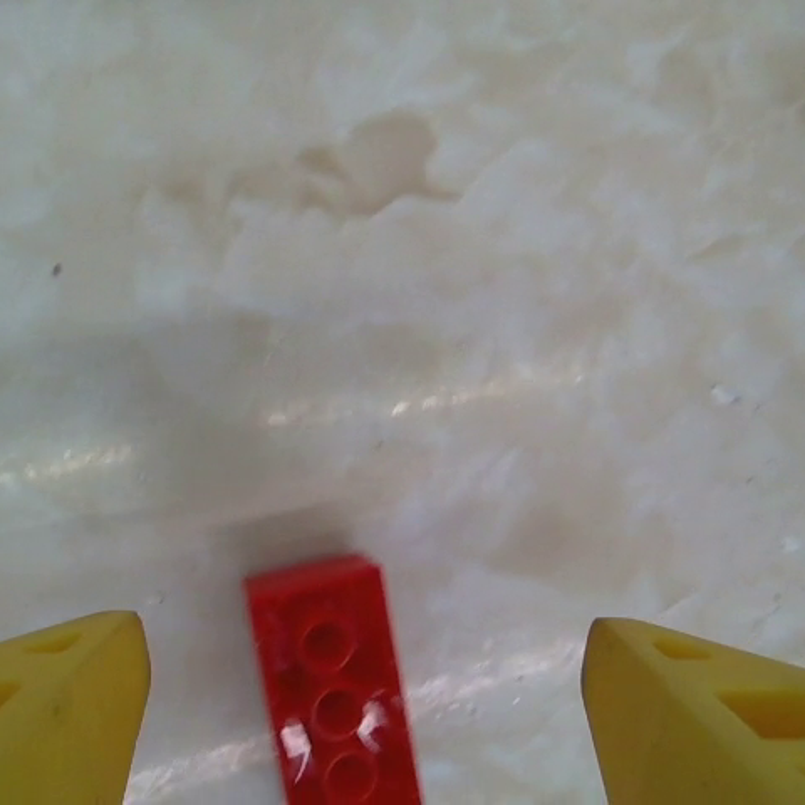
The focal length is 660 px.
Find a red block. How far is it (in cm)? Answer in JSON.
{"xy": [317, 612], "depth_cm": 15.1}
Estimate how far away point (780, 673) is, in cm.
7.3
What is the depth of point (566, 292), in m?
0.194
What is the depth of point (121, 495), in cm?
16.1
